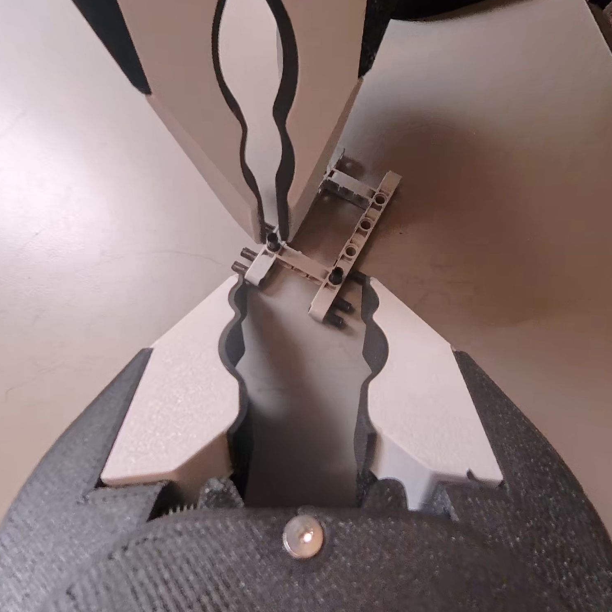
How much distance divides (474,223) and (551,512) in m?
0.146

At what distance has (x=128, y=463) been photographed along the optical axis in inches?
2.50

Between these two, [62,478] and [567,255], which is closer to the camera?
[62,478]

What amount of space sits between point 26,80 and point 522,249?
0.280 metres

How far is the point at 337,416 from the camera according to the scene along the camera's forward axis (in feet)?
0.458

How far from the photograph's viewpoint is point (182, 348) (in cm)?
9.3

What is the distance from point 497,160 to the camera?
0.184 meters

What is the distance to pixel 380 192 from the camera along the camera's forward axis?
167mm

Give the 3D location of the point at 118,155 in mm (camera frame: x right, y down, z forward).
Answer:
(-97, -78, 173)

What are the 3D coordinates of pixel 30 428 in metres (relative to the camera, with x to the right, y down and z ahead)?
(-0.111, 0.050, 0.132)

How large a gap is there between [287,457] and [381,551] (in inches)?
3.61

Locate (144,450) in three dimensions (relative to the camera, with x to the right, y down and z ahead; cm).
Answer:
(-3.2, 2.9, 6.6)

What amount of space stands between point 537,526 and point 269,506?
0.328 ft

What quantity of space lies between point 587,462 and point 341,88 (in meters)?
0.175

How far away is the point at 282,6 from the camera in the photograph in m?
0.085

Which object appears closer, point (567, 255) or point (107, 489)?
point (107, 489)

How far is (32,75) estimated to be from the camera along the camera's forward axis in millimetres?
185

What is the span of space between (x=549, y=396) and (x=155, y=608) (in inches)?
6.49

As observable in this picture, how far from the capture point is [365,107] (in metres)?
0.190

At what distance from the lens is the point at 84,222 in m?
0.160
